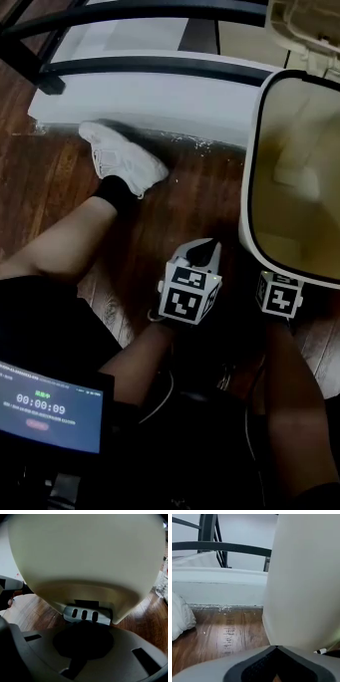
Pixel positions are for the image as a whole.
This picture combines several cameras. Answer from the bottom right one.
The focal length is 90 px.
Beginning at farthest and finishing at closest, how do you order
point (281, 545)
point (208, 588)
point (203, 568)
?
point (203, 568) > point (208, 588) > point (281, 545)

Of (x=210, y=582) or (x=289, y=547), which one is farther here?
(x=210, y=582)

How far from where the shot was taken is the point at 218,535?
5.892ft

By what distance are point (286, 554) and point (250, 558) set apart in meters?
2.991

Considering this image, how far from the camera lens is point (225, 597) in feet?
1.133

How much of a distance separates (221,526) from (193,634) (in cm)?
319.0

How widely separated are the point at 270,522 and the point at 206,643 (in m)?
3.436

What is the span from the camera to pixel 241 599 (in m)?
0.358

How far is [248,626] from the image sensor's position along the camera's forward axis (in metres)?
0.283

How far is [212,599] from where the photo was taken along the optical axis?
34.0 cm

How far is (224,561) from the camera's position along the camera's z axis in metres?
2.627

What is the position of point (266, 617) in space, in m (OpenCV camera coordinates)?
(0.028, 0.056, 0.261)

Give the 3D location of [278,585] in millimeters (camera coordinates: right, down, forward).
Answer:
(44, -25, 180)

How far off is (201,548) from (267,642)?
38.6 cm

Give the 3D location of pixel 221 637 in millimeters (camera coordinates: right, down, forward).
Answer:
(-94, 105, 239)

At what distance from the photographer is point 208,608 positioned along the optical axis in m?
0.334

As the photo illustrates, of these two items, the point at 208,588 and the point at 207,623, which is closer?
the point at 207,623

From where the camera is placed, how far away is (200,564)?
87.6 centimetres

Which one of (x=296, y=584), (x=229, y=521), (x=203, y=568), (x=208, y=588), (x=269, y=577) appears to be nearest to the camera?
(x=296, y=584)

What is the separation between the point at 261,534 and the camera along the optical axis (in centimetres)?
261.8

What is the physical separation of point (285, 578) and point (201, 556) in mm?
1007

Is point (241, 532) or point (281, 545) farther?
point (241, 532)

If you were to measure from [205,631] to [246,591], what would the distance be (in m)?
0.189
